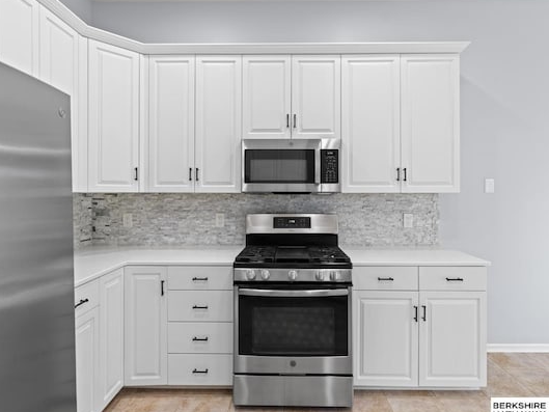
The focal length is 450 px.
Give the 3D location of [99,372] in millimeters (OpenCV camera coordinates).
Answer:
(-995, 942, 2559)

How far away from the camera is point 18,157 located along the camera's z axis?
3.71 ft

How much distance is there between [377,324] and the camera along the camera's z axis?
2.91 meters

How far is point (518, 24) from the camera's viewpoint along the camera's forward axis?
11.7ft

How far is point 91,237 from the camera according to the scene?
361 cm

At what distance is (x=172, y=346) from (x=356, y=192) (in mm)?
1651

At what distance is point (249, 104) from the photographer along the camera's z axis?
10.7 feet

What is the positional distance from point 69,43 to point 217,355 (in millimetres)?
2161

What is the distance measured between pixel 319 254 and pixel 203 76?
1.53 meters

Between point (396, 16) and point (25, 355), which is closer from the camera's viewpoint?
point (25, 355)

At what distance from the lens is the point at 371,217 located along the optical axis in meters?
3.57

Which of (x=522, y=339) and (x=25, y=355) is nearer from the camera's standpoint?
(x=25, y=355)

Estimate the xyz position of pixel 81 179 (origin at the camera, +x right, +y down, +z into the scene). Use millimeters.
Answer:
(-1229, -172, 2874)

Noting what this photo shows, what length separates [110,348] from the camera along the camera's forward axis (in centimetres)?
274

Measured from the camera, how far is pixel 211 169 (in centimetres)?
329

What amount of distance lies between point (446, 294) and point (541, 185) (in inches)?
56.4

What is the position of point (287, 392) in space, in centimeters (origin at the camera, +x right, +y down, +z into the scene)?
(8, 114, 275)

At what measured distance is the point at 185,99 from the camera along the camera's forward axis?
10.8 ft

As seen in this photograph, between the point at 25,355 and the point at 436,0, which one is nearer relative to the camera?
the point at 25,355

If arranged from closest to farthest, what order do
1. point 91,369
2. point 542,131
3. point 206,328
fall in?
point 91,369 < point 206,328 < point 542,131

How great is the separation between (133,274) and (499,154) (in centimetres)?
293

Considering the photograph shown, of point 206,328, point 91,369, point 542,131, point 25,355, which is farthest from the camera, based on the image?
point 542,131

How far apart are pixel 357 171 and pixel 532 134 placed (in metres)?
1.53
